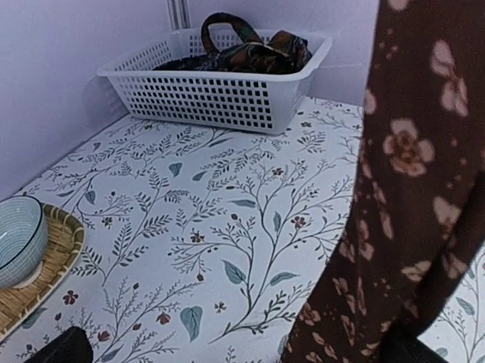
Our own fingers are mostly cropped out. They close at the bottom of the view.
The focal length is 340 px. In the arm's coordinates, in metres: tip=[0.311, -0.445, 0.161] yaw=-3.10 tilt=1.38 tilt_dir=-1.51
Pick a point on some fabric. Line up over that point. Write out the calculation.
Fabric: pixel (460, 105)
Where the gripper would land: below the image
Gap right in the image ~ 0.043 m
Gap up in the image ~ 0.001 m
Image right, in the arm's axes = (cos(yaw), sin(yaw)) = (cos(-3.10), sin(-3.10)) = (-0.999, -0.042)
Image up, in the arm's axes = (-sin(yaw), cos(yaw)) = (0.042, -0.999)
Move = gap right * image right + gap up * image up = 0.043 * (-0.999, -0.042) + 0.001 * (0.042, -0.999) = (-0.043, -0.003) m
New position = tip + move = (0.311, -0.445) + (-0.043, -0.003) = (0.268, -0.448) m
Length of the move = sqrt((-0.043)**2 + (-0.003)**2) = 0.043 m
Lined up before moving (within 0.02 m)? 0.043 >= 0.02, so no
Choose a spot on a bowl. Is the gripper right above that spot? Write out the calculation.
Bowl: pixel (0, 250)
Where the gripper would land: below the image
Gap right in the image ~ -0.256 m
Gap up in the image ~ 0.147 m
Image right, in the arm's axes = (cos(yaw), sin(yaw)) = (cos(-3.10), sin(-3.10)) = (-0.999, -0.042)
Image up, in the arm's axes = (-sin(yaw), cos(yaw)) = (0.042, -0.999)
Move = gap right * image right + gap up * image up = -0.256 * (-0.999, -0.042) + 0.147 * (0.042, -0.999) = (0.262, -0.136) m
New position = tip + move = (0.311, -0.445) + (0.262, -0.136) = (0.573, -0.581) m
Length of the move = sqrt(0.262**2 + (-0.136)**2) = 0.295 m
Lined up (within 0.02 m)? 0.295 >= 0.02, so no
